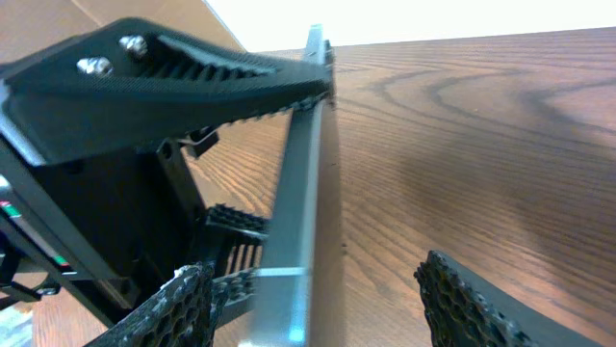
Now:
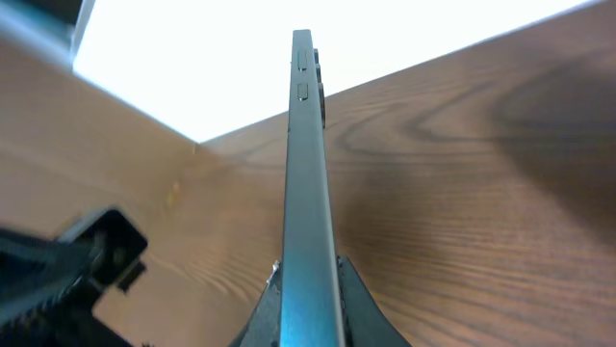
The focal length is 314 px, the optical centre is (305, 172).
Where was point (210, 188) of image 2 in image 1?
hidden
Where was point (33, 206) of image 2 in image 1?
hidden
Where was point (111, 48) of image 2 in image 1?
out of view
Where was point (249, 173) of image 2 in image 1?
hidden
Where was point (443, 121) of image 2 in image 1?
[578, 103]
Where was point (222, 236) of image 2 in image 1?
[259, 153]
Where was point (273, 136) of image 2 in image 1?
[343, 66]
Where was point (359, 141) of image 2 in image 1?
[455, 97]
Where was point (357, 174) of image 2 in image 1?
[443, 133]
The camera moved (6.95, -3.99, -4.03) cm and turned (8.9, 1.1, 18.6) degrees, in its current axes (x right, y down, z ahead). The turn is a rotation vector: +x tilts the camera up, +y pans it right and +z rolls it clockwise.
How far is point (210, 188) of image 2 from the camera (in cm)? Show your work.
Same point in image 1: hidden, so can't triangulate
Estimated depth ≈ 71.4 cm
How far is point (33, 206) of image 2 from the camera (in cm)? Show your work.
Same point in image 1: hidden, so can't triangulate
Estimated depth ≈ 67.1 cm
